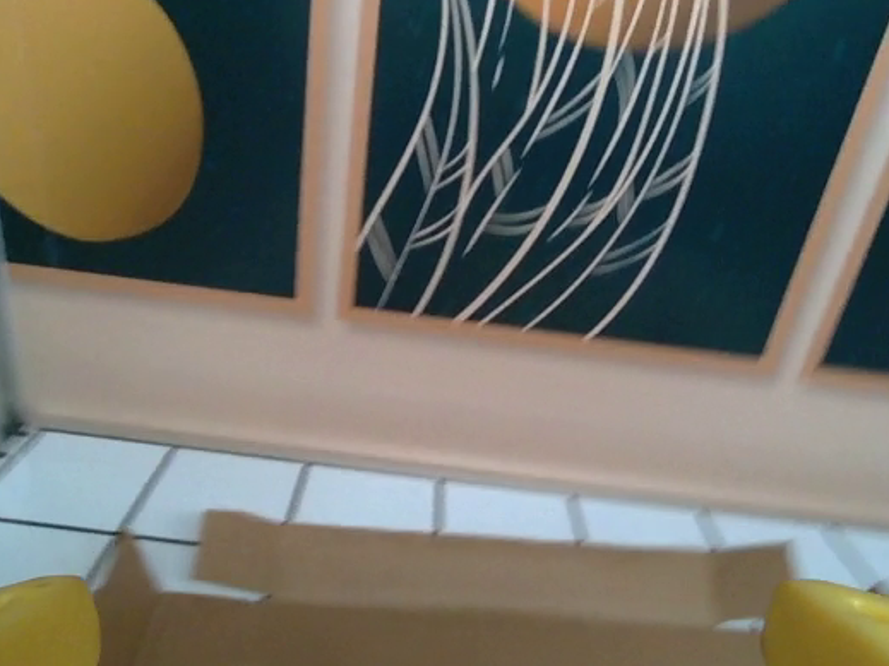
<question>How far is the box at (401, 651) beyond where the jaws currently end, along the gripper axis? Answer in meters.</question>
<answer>~0.189 m</answer>
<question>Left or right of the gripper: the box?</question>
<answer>left</answer>
